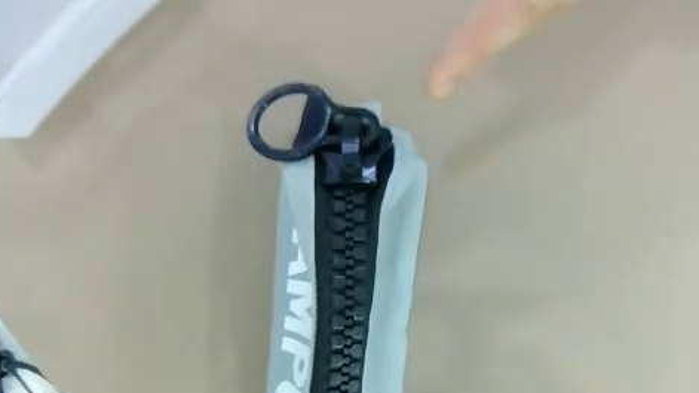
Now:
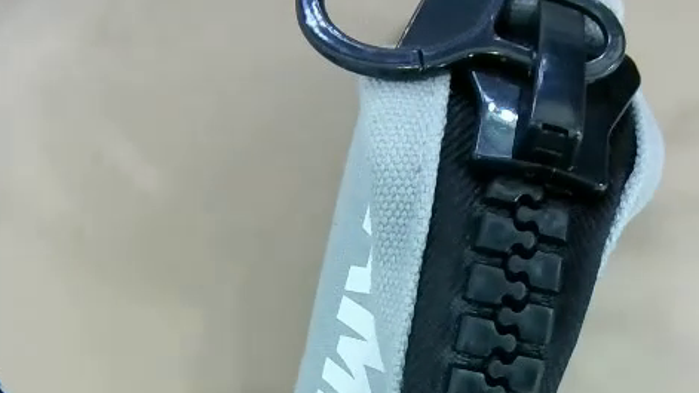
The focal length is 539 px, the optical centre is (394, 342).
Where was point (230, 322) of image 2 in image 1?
[225, 317]
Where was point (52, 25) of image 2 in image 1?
[89, 156]
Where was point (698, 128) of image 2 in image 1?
[466, 151]
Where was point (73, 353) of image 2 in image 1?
[123, 362]
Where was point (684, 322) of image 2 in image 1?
[488, 262]
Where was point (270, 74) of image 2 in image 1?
[229, 173]
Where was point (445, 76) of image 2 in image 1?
[312, 155]
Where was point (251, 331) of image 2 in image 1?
[238, 320]
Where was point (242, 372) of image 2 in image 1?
[236, 347]
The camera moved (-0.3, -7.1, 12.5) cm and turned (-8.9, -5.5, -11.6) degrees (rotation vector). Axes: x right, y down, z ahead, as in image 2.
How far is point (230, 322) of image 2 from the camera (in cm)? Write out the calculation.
Same point in image 1: (225, 317)
Lens distortion: small
Corrected for the turn = (225, 317) rotated by (8.9, 5.5, 11.6) degrees = (294, 205)
Shift in y = 205 - 322 = -117 px
Pixels from centre = 205 - 342 = -137 px
Depth = (focal length * move down - pixels from centre * move ahead) / shift = (539 * (-7.1) - (-137) * 12.5) / (-117) = (-3826.9 - (-1712.5)) / (-117) = -2114.4 / (-117) = 18.1 cm
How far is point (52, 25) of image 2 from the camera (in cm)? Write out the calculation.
Same point in image 1: (89, 156)
Lens distortion: too large to triangulate
Depth ≈ 14.3 cm
